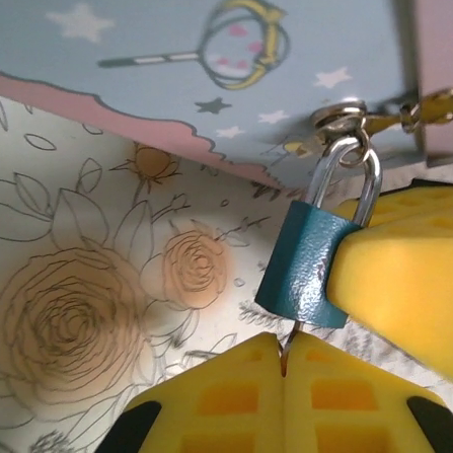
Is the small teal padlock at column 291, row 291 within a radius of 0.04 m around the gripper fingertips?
yes

